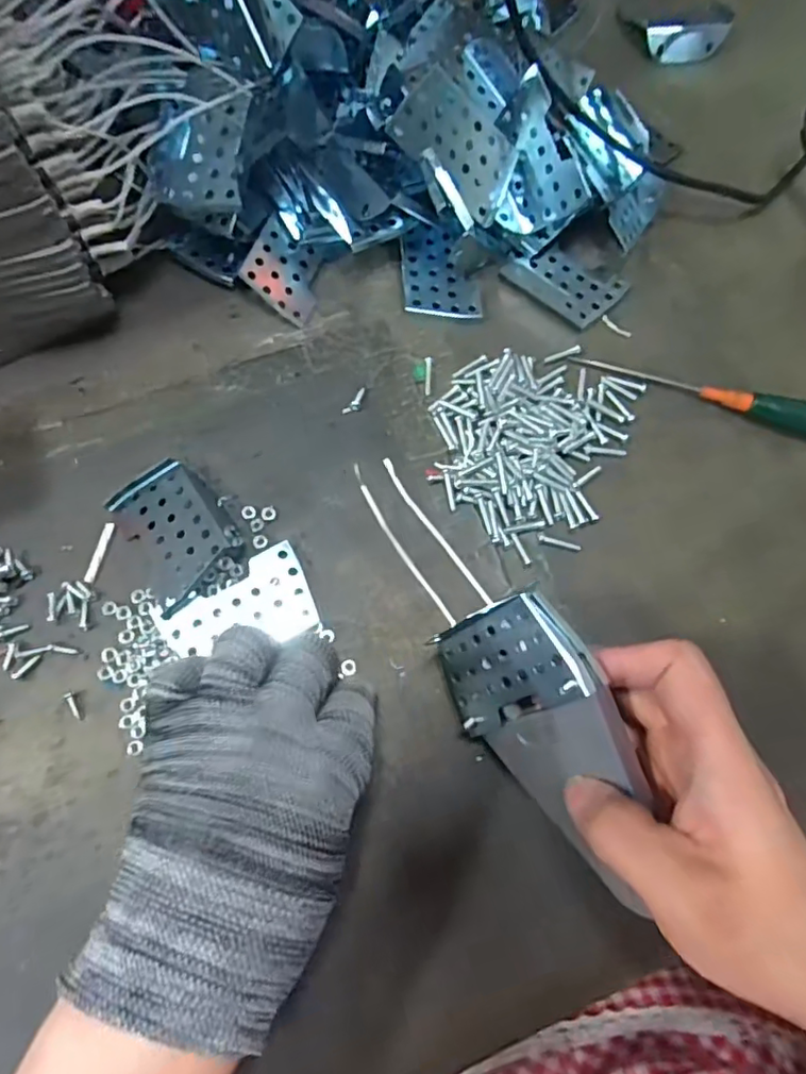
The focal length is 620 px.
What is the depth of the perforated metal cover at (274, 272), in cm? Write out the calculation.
Endpoints: (249, 250), (316, 307)
Real size ≈ 5.0 cm
Size in pixels = sqrt((316 - 249)^2 + (307 - 250)^2) = 88 px
Distance from the camera = focal length * real size / size in pixels = 620 * 5.0 / 88 = 35.2 cm
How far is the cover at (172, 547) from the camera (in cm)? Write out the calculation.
Endpoints: (146, 471), (213, 593)
Real size ≈ 6.8 cm
Size in pixels = sqrt((213 - 146)^2 + (593 - 471)^2) = 139 px
Distance from the camera = focal length * real size / size in pixels = 620 * 6.8 / 139 = 30.3 cm
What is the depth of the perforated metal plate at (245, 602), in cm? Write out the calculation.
Endpoints: (161, 637), (307, 581)
Real size ≈ 7.4 cm
Size in pixels = sqrt((307 - 161)^2 + (637 - 581)^2) = 156 px
Distance from the camera = focal length * real size / size in pixels = 620 * 7.4 / 156 = 29.4 cm
